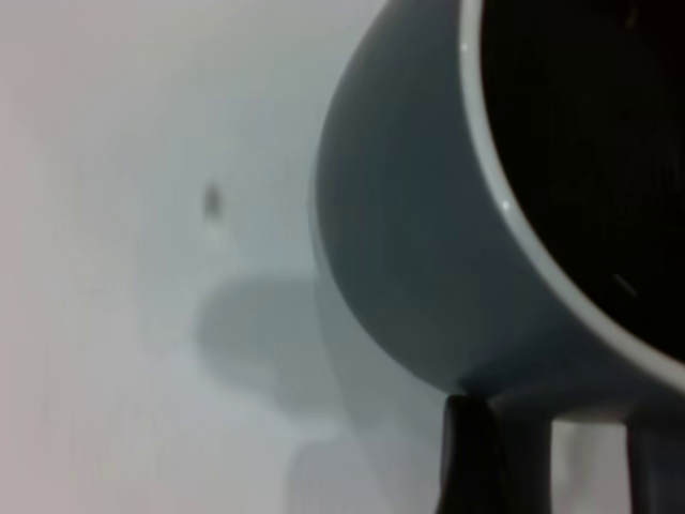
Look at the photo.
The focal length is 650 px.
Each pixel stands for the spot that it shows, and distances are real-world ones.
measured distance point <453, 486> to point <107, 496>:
4in
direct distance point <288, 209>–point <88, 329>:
2in
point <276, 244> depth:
7in
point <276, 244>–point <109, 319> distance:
2in
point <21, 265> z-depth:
6in
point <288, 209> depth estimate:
7in
